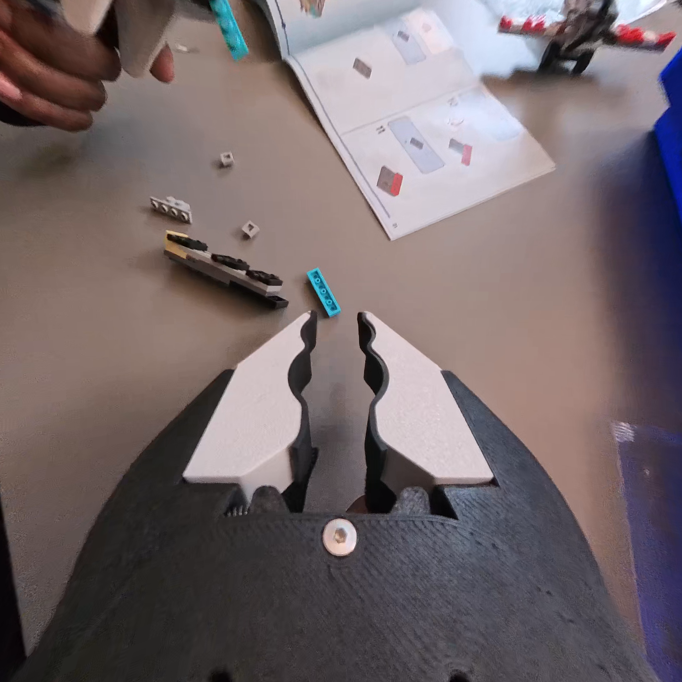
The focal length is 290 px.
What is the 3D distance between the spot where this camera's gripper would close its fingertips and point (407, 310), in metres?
0.046

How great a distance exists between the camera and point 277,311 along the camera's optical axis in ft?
0.576

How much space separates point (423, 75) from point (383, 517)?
29.9 cm

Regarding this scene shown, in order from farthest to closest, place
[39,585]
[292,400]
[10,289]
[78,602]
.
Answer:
1. [10,289]
2. [39,585]
3. [292,400]
4. [78,602]

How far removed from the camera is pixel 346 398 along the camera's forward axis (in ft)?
0.521

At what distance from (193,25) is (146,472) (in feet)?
1.248

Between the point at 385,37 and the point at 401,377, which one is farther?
the point at 385,37

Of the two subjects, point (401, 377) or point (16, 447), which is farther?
point (16, 447)

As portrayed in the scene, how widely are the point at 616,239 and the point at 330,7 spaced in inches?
10.73

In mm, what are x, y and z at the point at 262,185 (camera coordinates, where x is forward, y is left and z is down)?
(204, 56, -111)

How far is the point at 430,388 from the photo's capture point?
0.089 metres

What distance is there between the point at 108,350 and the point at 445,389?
0.192 meters

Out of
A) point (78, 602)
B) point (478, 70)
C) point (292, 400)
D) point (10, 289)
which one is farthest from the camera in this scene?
point (478, 70)

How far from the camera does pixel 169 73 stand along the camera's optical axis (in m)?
0.168

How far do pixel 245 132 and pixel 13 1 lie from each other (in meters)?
0.119

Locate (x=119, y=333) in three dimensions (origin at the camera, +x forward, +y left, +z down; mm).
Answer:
(176, 136, -5)

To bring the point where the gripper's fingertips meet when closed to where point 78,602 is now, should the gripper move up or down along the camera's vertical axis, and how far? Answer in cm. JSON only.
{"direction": "down", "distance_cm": 5.6}

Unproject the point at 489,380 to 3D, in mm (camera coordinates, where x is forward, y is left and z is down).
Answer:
(158, -82, 22)

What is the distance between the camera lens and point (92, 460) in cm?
15.4

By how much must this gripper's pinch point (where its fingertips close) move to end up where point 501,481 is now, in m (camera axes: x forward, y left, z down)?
(-0.089, -0.038, 0.046)

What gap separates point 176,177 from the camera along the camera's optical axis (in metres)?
0.209

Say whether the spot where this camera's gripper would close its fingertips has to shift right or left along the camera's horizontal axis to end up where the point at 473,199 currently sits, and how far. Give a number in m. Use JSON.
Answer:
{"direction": "right", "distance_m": 0.091}

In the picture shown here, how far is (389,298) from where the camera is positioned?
175 mm

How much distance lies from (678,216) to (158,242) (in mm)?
338

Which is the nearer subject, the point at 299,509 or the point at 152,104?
the point at 299,509

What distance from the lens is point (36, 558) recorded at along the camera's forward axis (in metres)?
0.142

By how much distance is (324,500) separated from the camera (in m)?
0.144
